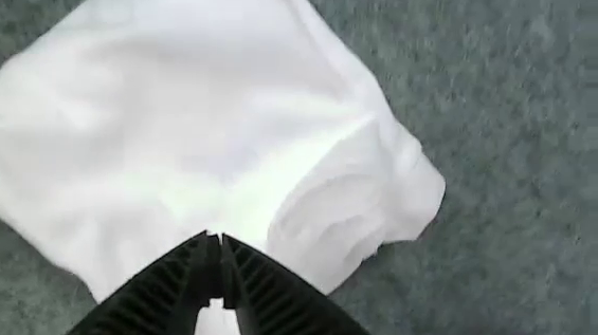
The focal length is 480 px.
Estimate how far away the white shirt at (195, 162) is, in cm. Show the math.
Real size ≈ 15.7 cm
Edges: (70, 270), (339, 40)
Size in the image = √((339 − 70)² + (270 − 40)²) = 354 px
Depth = focal length × real size / size in the image = 480 × 15.7 / 354 = 21.3 cm
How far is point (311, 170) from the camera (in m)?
0.218
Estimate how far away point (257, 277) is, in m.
0.115
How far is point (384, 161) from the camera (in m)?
0.225
